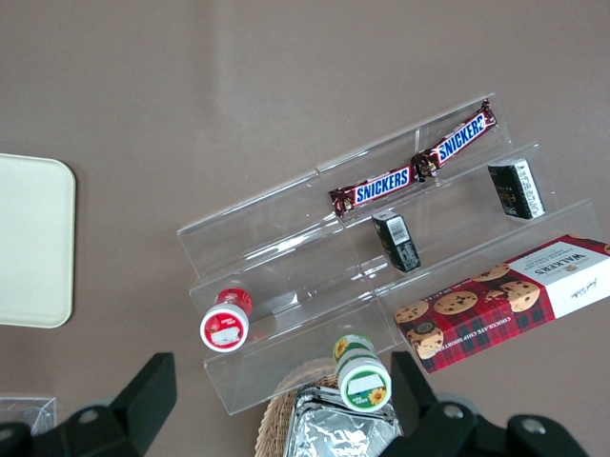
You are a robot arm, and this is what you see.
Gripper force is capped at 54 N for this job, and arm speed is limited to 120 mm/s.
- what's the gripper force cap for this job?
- The gripper force cap is 54 N.
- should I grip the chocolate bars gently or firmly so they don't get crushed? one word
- Gently
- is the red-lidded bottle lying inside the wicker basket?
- No, it's on the clear rack.
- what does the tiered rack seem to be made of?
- It looks like clear plastic.
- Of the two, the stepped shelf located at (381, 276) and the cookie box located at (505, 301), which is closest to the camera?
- The cookie box
